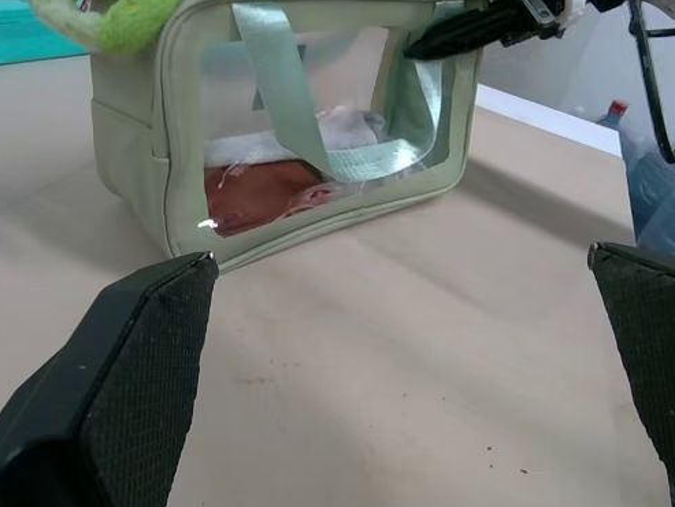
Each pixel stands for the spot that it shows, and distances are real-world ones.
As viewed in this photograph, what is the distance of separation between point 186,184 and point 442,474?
0.587 ft

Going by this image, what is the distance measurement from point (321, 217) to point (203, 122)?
0.347ft

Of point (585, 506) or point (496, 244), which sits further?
point (496, 244)

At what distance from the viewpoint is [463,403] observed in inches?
10.42

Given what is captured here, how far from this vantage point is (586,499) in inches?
9.20

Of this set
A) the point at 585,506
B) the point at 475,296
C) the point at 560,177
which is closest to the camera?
the point at 585,506

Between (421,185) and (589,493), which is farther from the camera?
(421,185)

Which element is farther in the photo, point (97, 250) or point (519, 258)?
point (519, 258)

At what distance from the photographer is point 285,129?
280mm

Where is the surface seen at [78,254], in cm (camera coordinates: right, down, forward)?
(-14.0, 0.0, 29.9)

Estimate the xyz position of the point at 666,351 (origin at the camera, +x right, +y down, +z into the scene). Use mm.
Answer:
(47, 14, 75)

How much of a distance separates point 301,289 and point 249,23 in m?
0.14

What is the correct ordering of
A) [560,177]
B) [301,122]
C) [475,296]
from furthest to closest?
[560,177]
[475,296]
[301,122]

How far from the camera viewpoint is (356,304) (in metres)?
0.31

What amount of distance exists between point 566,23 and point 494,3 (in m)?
0.05

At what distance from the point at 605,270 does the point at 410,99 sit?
11.65 inches

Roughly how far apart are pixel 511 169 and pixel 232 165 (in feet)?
0.98

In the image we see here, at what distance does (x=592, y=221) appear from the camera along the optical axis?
0.45 m

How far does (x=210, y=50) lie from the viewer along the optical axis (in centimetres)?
25.0

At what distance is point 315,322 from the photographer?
0.29 metres

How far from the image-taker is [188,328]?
0.09 metres

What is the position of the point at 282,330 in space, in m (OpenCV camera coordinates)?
(-0.027, 0.040, 0.282)

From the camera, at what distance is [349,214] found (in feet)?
1.19
